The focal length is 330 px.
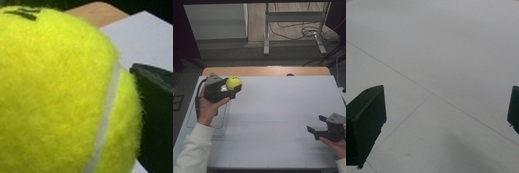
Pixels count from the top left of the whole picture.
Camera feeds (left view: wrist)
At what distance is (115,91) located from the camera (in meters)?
0.07

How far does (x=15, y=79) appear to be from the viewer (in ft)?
0.20

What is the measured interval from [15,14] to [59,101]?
0.02 m

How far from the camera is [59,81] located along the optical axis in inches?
2.46

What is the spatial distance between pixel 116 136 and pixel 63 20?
2.7 cm

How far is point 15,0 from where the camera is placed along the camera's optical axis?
2120 mm

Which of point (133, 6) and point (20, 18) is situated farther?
point (133, 6)

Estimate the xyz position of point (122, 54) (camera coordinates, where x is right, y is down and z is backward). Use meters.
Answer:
(0.051, -0.048, -0.542)

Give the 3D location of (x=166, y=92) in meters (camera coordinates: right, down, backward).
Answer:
(0.020, 0.002, -0.095)

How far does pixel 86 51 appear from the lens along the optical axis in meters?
0.07

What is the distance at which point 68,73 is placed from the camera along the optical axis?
0.06 meters

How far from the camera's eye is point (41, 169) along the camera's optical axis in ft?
0.20

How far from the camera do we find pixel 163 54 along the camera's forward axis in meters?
0.57

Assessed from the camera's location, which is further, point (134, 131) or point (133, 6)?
point (133, 6)

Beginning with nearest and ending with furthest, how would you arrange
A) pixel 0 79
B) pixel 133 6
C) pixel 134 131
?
1. pixel 0 79
2. pixel 134 131
3. pixel 133 6

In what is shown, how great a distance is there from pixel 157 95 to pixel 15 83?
0.164ft

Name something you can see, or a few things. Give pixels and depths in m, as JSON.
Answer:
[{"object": "yellow tennis ball", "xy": [24, 112], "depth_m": 0.059}]
